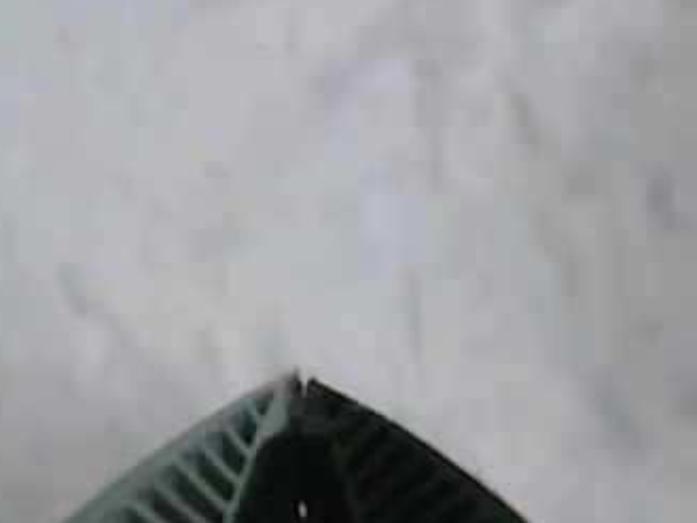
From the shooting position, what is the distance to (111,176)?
9.07 inches

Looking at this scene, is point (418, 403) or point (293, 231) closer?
point (418, 403)

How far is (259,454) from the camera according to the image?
11.2cm

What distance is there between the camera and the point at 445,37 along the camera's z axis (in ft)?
0.720

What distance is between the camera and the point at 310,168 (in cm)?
21.7

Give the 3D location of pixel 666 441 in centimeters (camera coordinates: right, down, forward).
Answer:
(5.8, 3.3, 17.7)

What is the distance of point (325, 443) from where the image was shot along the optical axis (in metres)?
0.120

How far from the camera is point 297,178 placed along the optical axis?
217mm

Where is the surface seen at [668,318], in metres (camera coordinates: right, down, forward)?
(0.062, 0.011, 0.184)

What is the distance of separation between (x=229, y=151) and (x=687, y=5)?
0.352 feet

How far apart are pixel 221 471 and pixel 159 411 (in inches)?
4.01

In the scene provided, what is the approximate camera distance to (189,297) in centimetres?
21.3

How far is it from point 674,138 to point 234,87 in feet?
0.335

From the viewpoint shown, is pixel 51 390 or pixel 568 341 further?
pixel 51 390

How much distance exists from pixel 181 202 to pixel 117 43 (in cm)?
5.1

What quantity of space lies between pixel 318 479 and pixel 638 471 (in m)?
0.081

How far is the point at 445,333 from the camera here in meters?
0.195

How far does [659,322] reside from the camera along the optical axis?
0.185 metres

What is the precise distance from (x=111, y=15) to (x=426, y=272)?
11.3 cm

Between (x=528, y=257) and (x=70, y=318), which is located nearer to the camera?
(x=528, y=257)

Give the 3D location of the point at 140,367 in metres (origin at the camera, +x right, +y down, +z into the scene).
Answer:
(-0.045, 0.023, 0.211)
